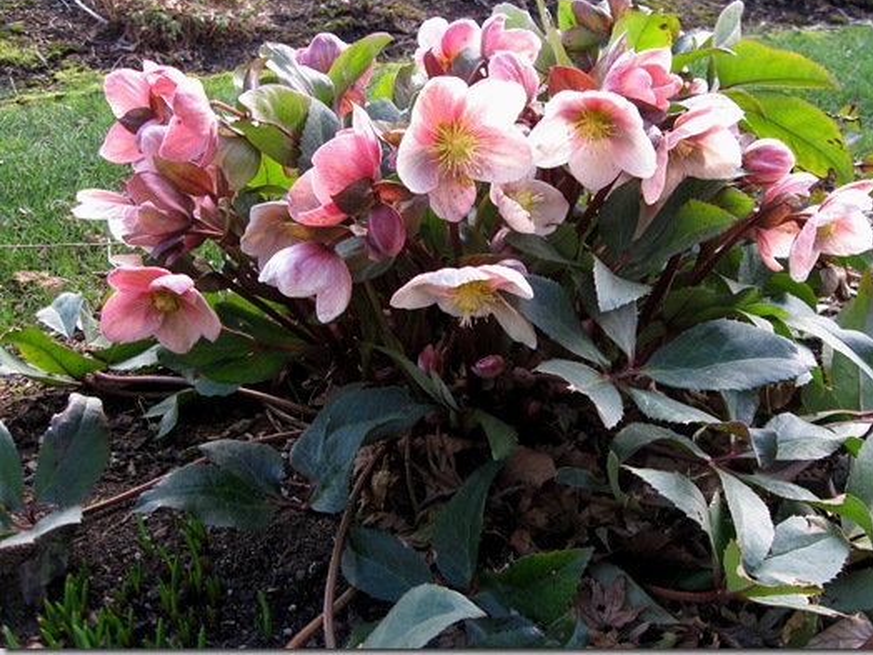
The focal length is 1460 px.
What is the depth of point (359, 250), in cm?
81.4
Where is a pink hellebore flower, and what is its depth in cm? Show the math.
Position in the image: (472, 297)
Edges: (400, 287), (533, 295)
Apparent span = sqrt((533 - 400)^2 + (295 - 287)^2) = 133 px
Real span ≈ 7.5 cm
Distance = focal length * real span / apparent span = 1460 * 7.5 / 133 = 82.3 cm
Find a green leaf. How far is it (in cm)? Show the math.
Position in the image: (725, 359)
Edges: (638, 370), (810, 362)
Apparent span = sqrt((810 - 638)^2 + (370 - 362)^2) = 172 px
Real span ≈ 10.0 cm
Distance = focal length * real span / apparent span = 1460 * 10.0 / 172 = 84.9 cm
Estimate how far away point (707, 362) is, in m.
0.853
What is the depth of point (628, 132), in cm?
82.5
